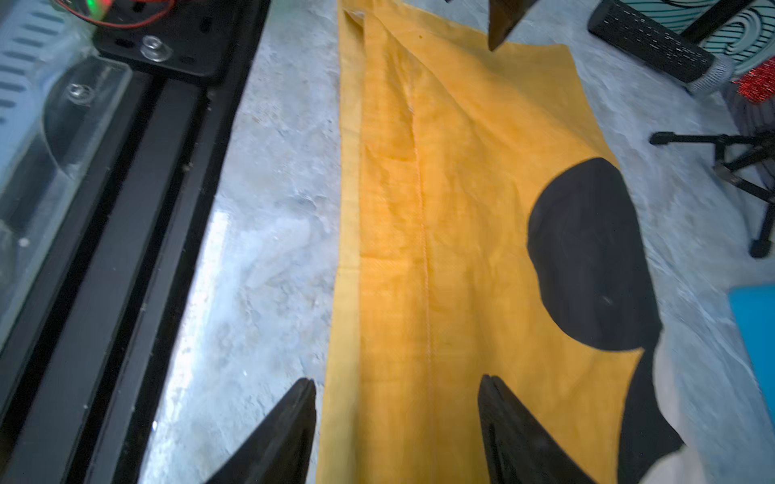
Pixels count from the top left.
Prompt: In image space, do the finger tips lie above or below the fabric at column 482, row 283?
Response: Below.

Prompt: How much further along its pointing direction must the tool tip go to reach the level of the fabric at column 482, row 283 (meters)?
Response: 0.090m.

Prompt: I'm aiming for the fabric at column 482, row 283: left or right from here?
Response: Right.

